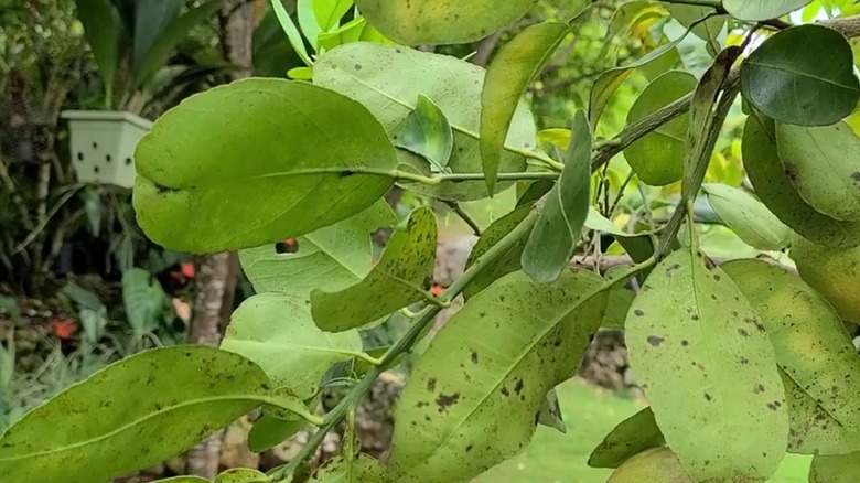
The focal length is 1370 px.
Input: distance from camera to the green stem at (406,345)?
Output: about 23.2 in
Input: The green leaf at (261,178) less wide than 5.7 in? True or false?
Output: true
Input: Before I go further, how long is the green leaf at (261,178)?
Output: about 3.9 in
